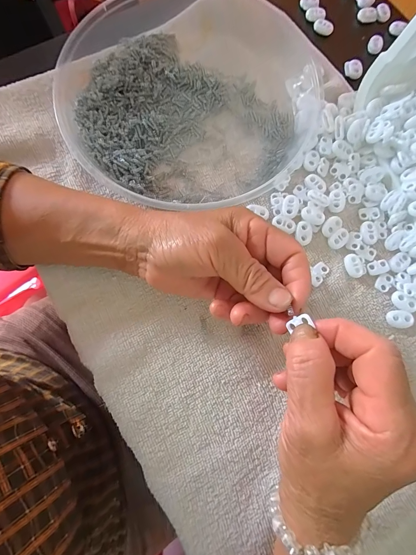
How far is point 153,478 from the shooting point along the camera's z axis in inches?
8.44

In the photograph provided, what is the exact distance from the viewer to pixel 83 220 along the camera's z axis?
202 millimetres

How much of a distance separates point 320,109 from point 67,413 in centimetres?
41.6

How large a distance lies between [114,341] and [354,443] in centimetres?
17.8

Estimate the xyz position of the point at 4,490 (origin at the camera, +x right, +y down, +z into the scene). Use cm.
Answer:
(-13.9, 14.6, 19.3)

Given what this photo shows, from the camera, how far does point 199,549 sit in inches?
8.04

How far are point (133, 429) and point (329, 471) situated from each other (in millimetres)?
147

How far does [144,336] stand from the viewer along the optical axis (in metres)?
0.24

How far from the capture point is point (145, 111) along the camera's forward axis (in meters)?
0.28

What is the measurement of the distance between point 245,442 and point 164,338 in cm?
10.3

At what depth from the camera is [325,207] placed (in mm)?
272

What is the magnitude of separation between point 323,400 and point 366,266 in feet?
0.55

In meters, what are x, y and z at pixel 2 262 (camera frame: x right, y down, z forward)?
(-0.165, -0.012, 0.230)

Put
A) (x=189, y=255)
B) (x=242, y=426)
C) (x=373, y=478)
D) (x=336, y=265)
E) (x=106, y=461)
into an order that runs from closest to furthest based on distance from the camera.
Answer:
(x=373, y=478), (x=189, y=255), (x=242, y=426), (x=336, y=265), (x=106, y=461)

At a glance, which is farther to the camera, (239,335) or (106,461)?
(106,461)

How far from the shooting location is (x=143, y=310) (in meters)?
0.24

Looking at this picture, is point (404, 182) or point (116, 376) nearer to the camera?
point (116, 376)

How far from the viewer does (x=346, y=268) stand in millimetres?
259

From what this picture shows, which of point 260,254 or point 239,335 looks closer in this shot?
point 260,254

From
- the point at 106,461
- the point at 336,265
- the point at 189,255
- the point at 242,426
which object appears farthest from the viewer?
the point at 106,461

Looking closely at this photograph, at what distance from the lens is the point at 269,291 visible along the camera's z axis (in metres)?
0.18

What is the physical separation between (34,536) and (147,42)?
0.43 m

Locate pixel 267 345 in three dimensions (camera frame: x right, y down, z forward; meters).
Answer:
(0.050, 0.057, 0.238)
